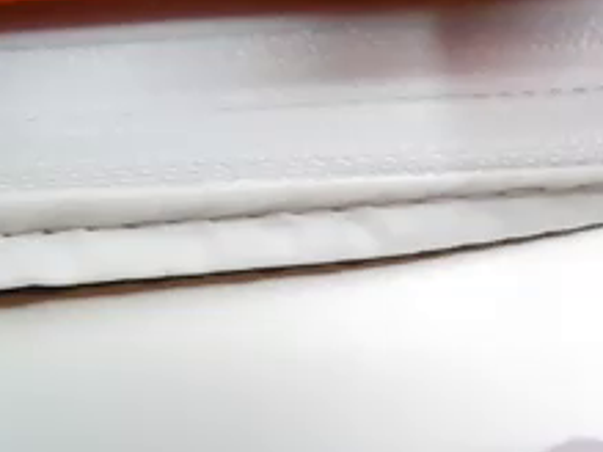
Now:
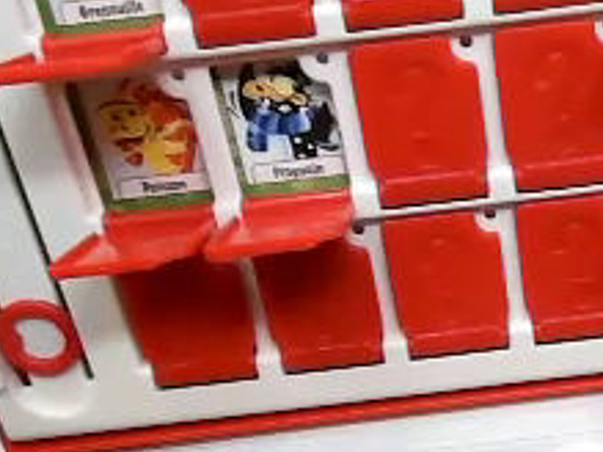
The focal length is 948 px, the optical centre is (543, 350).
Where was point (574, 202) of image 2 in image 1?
out of view
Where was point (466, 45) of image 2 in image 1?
out of view
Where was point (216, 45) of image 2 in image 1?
out of view
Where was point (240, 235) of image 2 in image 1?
out of view
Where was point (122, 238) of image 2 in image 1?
out of view
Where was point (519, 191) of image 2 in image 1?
out of view
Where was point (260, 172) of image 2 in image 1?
out of view
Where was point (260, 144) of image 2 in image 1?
out of view
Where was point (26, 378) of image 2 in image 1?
out of view
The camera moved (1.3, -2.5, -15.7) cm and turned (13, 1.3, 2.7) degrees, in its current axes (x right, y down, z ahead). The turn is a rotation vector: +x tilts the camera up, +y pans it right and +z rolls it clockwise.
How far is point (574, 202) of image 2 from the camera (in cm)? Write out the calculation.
Match in image 1: out of view, so can't triangulate
Depth ≈ 22.7 cm
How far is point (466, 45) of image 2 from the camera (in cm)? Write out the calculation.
Match in image 1: out of view, so can't triangulate
Depth ≈ 21.1 cm
